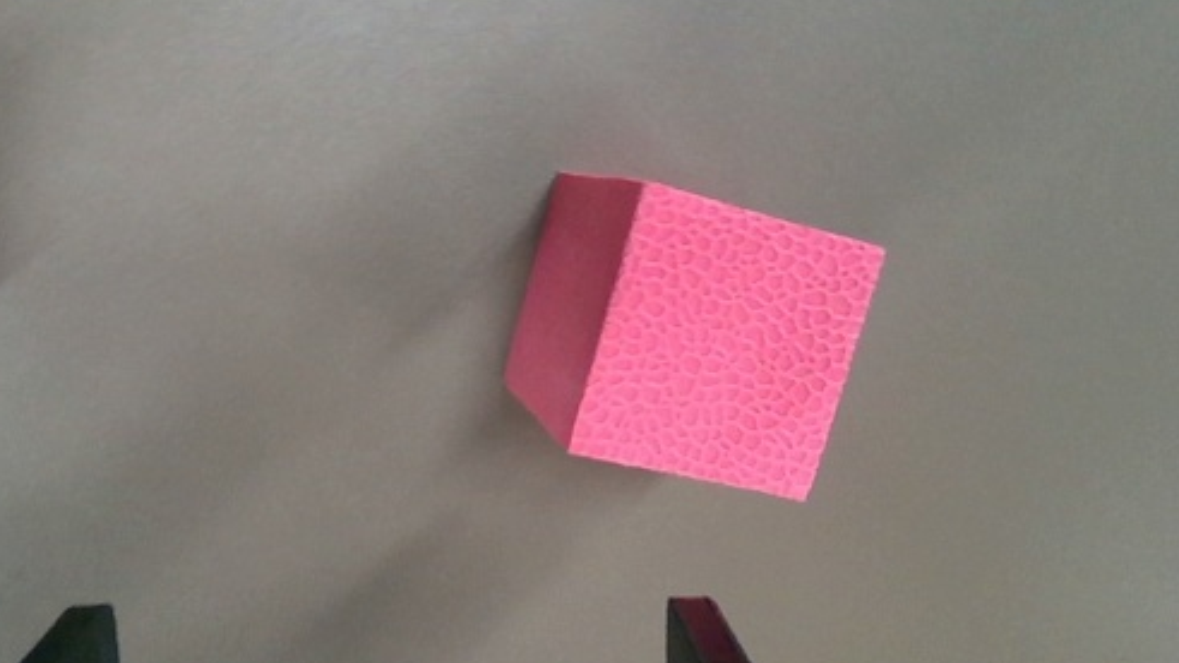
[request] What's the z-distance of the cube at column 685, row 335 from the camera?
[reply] around 20.1 cm
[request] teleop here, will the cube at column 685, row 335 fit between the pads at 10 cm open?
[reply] yes
